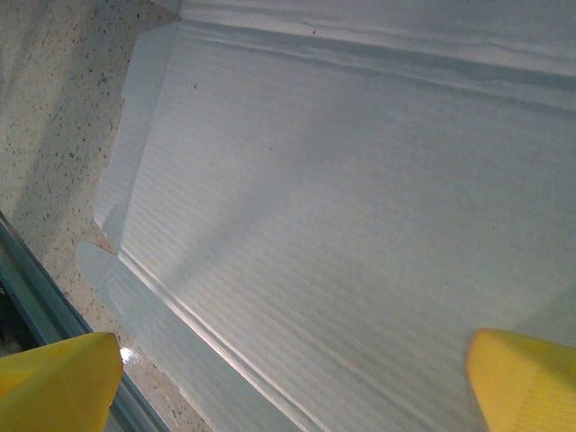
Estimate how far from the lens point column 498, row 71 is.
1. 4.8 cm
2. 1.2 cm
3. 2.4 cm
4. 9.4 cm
4
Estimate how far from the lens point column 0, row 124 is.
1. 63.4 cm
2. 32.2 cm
2
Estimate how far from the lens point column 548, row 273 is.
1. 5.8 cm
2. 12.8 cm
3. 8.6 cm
3
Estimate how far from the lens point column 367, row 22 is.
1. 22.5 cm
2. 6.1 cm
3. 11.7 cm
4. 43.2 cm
3
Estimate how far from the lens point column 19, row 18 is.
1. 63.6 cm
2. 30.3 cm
2
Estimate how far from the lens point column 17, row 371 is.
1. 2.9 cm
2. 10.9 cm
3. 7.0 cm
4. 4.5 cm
3
